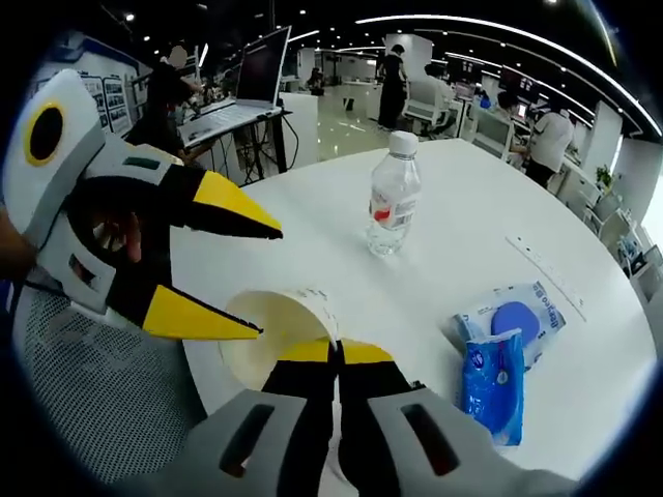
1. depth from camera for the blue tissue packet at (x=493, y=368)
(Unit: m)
~0.160 m.
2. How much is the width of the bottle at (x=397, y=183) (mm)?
~58 mm.
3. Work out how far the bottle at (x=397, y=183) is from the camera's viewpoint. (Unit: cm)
~23.7 cm.
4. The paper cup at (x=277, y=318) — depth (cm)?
~11.9 cm.
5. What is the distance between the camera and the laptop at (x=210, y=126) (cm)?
~43.5 cm.
